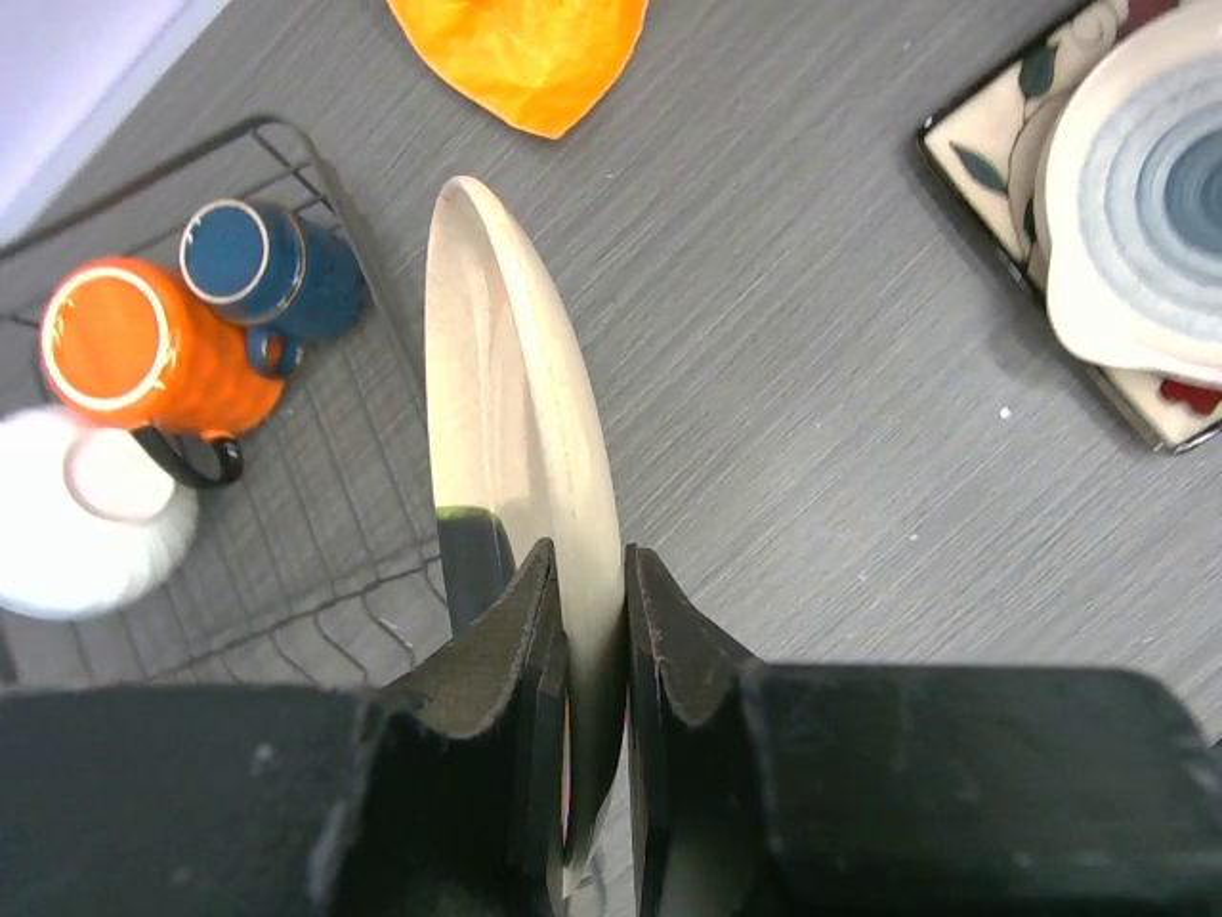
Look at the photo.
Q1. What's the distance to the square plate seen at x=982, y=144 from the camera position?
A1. 386 millimeters

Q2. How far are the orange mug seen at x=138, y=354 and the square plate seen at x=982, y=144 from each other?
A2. 438 millimeters

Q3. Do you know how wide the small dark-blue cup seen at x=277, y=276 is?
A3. 90 millimeters

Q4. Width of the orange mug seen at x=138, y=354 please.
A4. 74 millimeters

